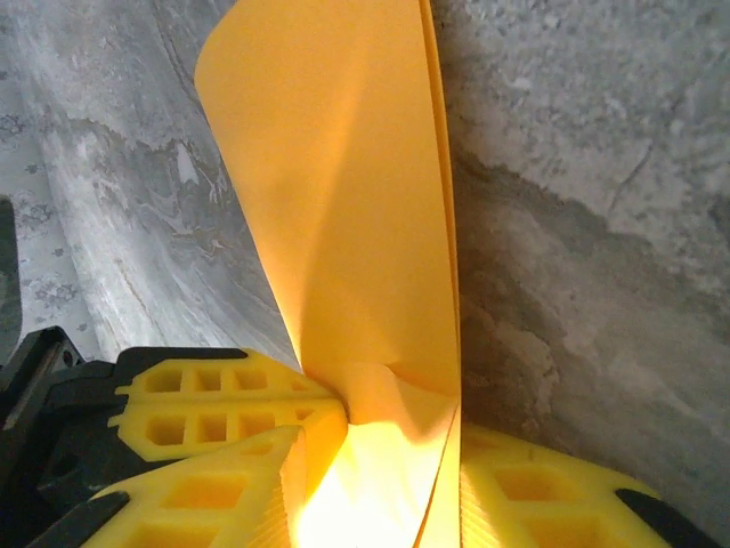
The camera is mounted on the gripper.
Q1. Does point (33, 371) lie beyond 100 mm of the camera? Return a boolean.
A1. true

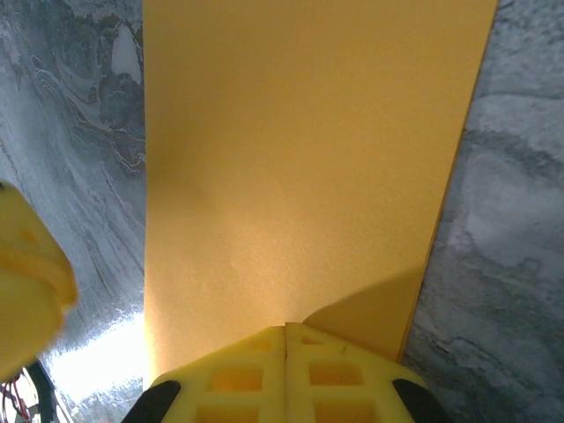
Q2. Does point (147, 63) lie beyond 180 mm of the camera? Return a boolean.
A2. false

